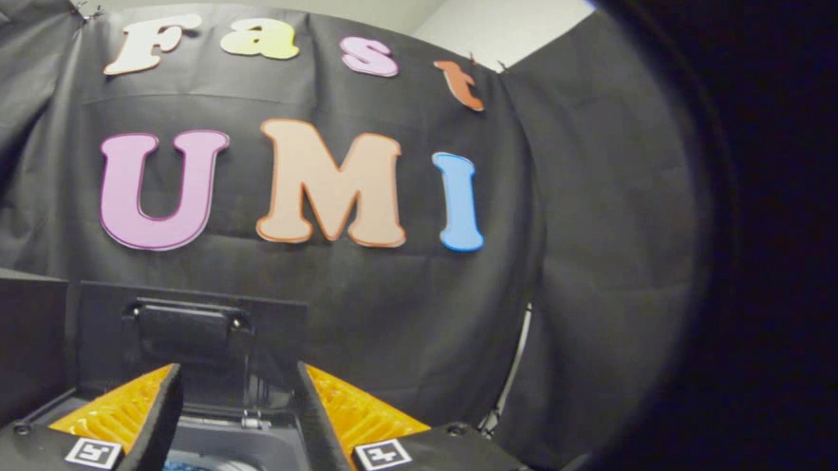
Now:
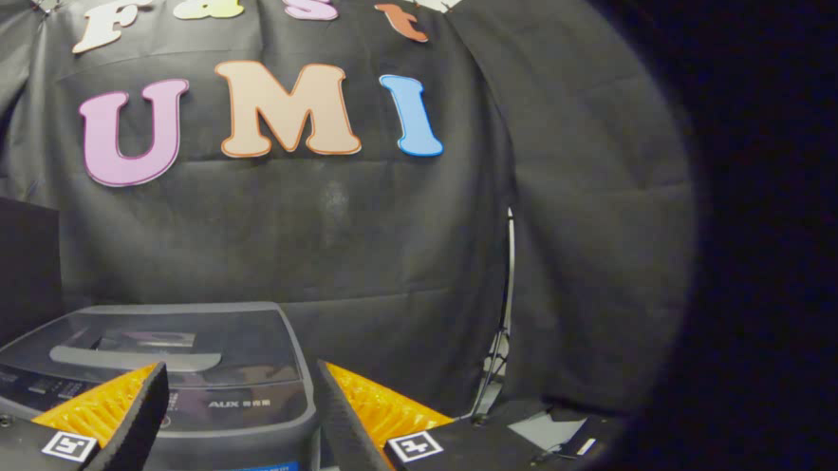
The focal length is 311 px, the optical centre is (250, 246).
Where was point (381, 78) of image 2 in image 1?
[435, 156]
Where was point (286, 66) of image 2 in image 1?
[338, 132]
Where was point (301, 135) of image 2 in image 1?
[345, 221]
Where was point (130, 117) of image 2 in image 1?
[157, 167]
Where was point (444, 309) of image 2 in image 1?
[449, 402]
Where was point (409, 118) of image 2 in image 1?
[456, 206]
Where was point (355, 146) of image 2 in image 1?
[399, 239]
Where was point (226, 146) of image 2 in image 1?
[262, 226]
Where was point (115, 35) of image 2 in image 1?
[153, 61]
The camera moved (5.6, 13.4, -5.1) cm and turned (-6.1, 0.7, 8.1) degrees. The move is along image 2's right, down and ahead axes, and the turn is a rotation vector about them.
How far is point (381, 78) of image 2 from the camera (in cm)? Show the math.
In image 1: (435, 156)
Lens distortion: too large to triangulate
Depth by eye ≈ 66.7 cm
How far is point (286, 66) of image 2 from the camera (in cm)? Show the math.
In image 1: (338, 132)
Lens distortion: too large to triangulate
Depth by eye ≈ 65.1 cm
